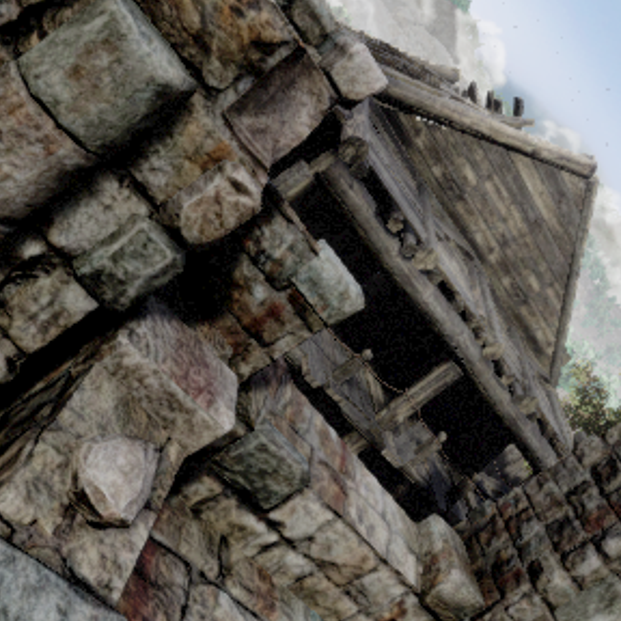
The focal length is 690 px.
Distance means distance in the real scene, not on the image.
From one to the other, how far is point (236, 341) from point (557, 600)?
3.91 metres

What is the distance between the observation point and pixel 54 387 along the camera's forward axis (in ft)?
12.2

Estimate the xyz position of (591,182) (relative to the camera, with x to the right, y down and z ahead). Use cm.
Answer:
(577, -262, 1344)

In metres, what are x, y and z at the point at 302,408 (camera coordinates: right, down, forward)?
(-0.03, 0.84, 5.91)

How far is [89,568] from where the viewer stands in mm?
3105

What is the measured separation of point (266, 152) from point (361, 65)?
34.6 inches

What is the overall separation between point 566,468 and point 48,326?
5265 mm

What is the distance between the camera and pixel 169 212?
3298mm

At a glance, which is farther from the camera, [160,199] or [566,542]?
[566,542]

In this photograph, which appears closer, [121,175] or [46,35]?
[46,35]

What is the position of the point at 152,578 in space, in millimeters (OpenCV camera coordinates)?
(-984, 1737, 4595)

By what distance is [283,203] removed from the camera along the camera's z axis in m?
4.25

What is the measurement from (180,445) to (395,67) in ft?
38.3

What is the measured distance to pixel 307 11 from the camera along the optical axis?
15.3 ft

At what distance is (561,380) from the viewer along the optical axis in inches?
2534

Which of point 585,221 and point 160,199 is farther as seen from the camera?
point 585,221

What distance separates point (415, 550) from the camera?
6.39 m

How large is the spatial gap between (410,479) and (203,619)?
900cm

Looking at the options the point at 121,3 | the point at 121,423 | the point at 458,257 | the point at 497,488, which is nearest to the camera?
the point at 121,3

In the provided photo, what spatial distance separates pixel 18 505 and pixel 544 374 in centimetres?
1382

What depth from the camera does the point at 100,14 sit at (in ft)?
9.42

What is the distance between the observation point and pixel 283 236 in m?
4.32

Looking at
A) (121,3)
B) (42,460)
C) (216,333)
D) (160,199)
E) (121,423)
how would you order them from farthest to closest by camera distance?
1. (216,333)
2. (121,423)
3. (160,199)
4. (42,460)
5. (121,3)
